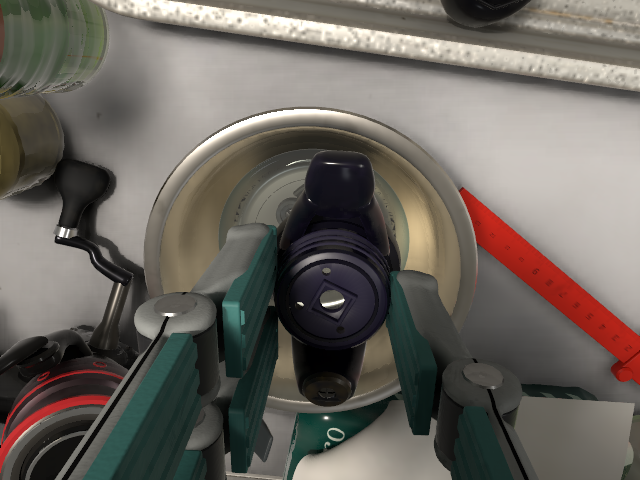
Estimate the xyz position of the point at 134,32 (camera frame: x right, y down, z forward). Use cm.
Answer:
(-8.2, -9.2, 21.6)

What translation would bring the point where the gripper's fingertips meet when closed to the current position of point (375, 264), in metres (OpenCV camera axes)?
(0.012, -0.016, 0.003)

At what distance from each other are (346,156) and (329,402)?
0.07 m

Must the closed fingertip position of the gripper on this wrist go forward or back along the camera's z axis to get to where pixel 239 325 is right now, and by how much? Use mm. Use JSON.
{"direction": "back", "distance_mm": 33}

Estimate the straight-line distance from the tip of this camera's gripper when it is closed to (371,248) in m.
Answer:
0.03

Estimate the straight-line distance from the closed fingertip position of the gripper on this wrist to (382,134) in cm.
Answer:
7.8

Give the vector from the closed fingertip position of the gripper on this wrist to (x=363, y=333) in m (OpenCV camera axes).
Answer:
(0.009, 0.004, 0.009)

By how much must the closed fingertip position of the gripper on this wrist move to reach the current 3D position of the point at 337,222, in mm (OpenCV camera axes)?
(2, -28, 13)

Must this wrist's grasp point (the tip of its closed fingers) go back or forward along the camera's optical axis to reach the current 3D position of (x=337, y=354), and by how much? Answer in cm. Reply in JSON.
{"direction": "forward", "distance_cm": 1.9}

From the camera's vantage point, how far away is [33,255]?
256 millimetres

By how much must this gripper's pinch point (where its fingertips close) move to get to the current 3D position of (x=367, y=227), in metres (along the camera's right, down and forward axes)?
(0.010, -0.027, 0.002)

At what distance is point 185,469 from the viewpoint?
90 millimetres

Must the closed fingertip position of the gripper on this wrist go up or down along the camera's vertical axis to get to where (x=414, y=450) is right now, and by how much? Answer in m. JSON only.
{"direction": "down", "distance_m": 0.070}

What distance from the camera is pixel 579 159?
22.9 cm

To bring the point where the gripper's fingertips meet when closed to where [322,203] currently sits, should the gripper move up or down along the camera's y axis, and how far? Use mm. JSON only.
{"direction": "up", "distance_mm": 32}

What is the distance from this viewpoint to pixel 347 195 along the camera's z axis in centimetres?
11.6

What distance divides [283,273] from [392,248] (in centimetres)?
3.7

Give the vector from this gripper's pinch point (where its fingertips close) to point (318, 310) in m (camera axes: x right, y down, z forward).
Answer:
(-0.003, -0.003, 0.007)

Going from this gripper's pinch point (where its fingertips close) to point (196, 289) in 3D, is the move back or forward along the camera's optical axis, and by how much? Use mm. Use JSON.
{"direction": "back", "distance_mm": 29}

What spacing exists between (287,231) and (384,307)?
1.37 inches
